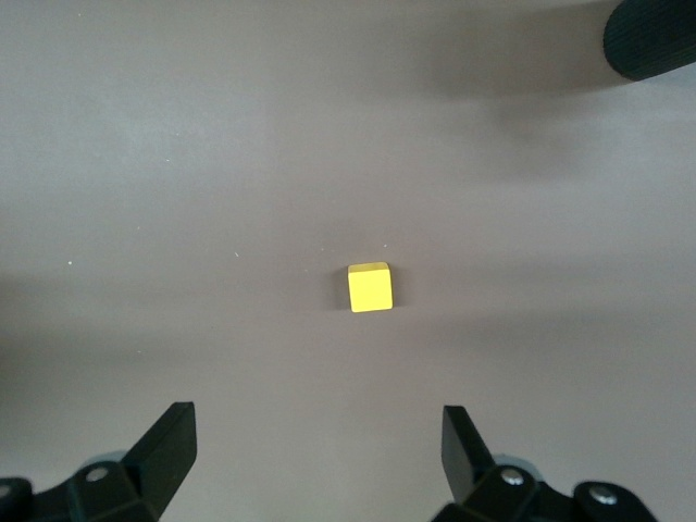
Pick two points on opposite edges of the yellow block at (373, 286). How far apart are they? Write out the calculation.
True size ≈ 5.2 cm
Edges: (348, 289), (391, 285)
Size in pixels = √((391 − 348)² + (289 − 285)²) = 43 px
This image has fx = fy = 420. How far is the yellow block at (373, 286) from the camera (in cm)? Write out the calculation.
Depth = focal length × true size / size in pixels = 420 × 5.2 / 43 = 50.8 cm
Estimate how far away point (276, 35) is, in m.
0.50
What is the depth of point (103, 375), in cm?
58.2
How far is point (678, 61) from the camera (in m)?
0.42
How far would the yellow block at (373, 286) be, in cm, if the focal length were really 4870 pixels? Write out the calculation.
Depth = focal length × true size / size in pixels = 4870 × 5.2 / 43 = 588.9 cm
